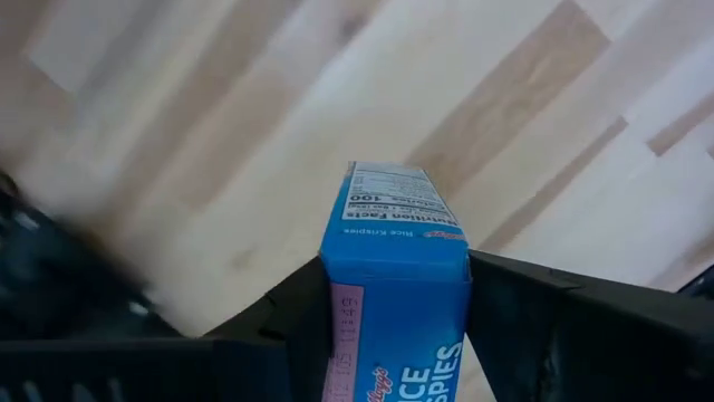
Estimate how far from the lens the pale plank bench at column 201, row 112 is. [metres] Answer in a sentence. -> The camera sees the pale plank bench at column 201, row 112 at a depth of 0.271 metres.
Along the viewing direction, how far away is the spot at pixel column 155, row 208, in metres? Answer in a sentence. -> The z-distance from the camera to the spot at pixel column 155, row 208 is 0.290 metres.
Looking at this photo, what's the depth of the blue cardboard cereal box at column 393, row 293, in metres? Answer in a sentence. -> Relative to the camera, the blue cardboard cereal box at column 393, row 293 sits at a depth of 0.089 metres.
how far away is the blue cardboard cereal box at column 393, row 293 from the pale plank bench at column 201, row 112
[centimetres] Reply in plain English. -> Straight-line distance, the pale plank bench at column 201, row 112 to the blue cardboard cereal box at column 393, row 293: 24.1 centimetres.
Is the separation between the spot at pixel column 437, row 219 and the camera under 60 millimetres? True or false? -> False
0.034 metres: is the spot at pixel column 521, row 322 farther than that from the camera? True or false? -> True
